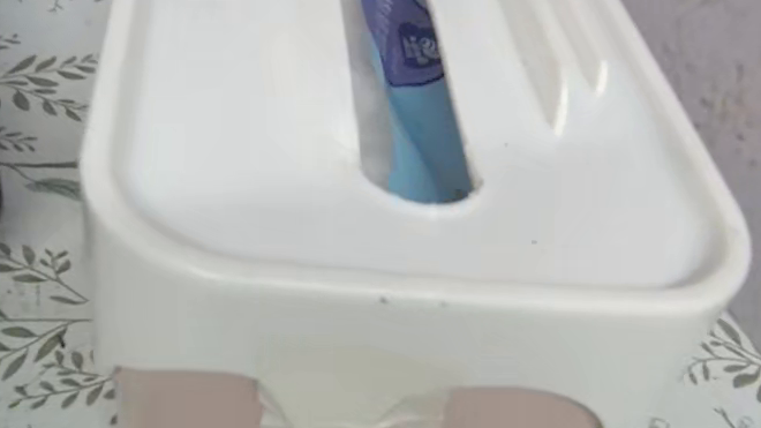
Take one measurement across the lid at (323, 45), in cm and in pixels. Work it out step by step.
Actual size ≈ 12.2 cm
Opposite edges: (107, 37), (652, 59)
Size in the image = √((652 − 107)² + (59 − 37)²) = 545 px
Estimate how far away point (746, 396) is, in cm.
24.7
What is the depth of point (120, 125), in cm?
13.4
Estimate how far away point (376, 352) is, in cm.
12.9
